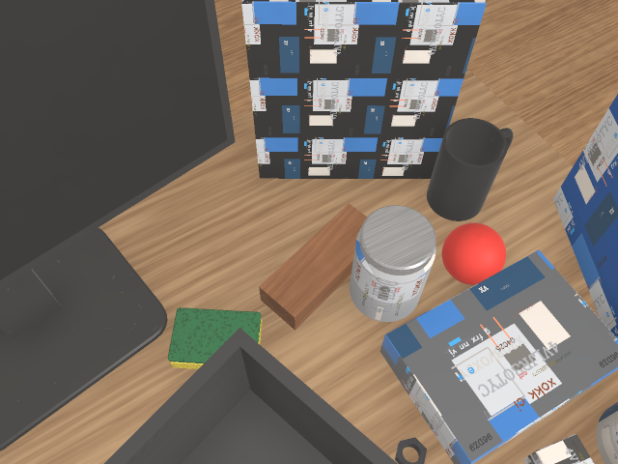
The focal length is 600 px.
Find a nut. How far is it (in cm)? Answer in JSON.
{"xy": [413, 445], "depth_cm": 56.5}
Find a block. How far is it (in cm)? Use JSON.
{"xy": [314, 269], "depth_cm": 63.7}
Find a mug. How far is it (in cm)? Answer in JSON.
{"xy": [462, 180], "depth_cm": 64.5}
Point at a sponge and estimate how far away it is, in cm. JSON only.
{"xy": [207, 333], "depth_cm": 60.6}
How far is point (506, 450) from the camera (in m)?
0.57
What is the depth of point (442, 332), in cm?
58.5
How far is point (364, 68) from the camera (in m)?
0.59
